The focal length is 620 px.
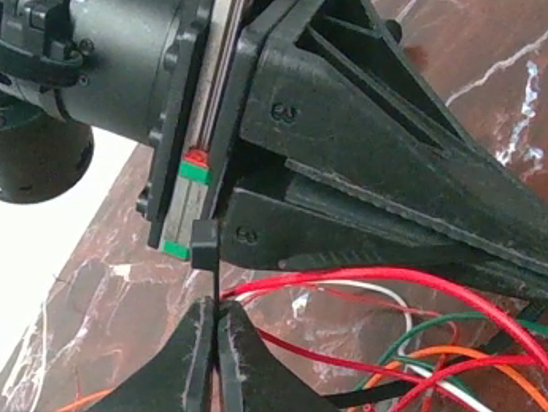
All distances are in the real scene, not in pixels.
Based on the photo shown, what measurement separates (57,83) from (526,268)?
0.12 m

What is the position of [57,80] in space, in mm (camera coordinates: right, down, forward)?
(-54, -31, 152)

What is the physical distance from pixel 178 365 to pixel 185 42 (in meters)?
0.07

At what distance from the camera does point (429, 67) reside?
309 mm

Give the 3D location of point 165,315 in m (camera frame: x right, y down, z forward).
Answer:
(-0.066, 0.067, 0.375)

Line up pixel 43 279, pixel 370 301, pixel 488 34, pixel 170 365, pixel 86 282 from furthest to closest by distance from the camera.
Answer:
pixel 43 279 > pixel 86 282 > pixel 488 34 > pixel 370 301 > pixel 170 365

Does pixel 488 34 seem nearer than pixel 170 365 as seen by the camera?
No

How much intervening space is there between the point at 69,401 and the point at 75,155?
0.784 ft

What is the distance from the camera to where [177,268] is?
0.40 metres

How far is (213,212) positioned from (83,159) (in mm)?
125

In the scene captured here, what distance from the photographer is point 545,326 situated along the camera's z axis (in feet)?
0.61

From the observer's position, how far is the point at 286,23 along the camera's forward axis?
13.8cm

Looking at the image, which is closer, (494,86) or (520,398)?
(520,398)

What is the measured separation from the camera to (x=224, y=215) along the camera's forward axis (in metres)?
0.15

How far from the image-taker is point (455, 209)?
5.21 inches

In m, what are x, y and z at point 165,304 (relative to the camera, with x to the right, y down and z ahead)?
(-0.068, 0.062, 0.383)

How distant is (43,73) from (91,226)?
0.46 m

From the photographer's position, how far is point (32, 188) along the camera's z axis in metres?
0.24

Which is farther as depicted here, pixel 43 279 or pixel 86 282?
pixel 43 279

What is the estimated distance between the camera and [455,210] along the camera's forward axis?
13.2 centimetres

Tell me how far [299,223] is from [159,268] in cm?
29.1

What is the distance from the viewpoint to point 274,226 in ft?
0.47

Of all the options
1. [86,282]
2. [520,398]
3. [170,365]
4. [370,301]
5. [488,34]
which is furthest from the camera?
[86,282]
